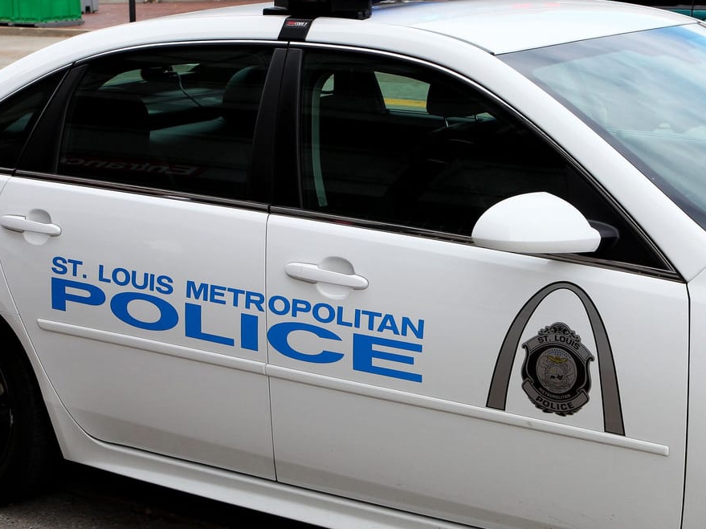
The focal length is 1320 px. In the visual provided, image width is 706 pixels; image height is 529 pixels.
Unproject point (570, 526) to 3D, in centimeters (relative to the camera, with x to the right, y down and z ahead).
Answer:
(53, 63, 322)

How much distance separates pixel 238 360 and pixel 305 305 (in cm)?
29

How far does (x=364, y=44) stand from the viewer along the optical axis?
3.58 metres

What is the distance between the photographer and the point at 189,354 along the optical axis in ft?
12.3

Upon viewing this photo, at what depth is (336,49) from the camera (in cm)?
363

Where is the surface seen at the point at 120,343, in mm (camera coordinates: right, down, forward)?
(-684, 231, 3883)

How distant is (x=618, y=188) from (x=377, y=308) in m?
0.68

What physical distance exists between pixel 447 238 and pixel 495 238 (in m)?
0.32

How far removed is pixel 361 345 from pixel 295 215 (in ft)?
1.39

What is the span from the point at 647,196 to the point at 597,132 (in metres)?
0.24

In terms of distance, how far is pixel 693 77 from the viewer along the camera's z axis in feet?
12.2

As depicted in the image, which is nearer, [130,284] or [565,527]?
[565,527]

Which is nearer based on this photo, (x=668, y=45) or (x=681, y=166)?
(x=681, y=166)

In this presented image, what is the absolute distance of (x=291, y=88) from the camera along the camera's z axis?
368 centimetres

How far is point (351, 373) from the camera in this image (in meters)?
3.43

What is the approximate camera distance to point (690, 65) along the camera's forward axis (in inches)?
149

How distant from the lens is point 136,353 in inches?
152

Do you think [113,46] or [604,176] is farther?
[113,46]

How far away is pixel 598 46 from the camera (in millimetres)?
3684

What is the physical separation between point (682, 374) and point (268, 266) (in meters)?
1.16

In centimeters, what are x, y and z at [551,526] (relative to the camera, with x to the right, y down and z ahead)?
(49, 64, 325)
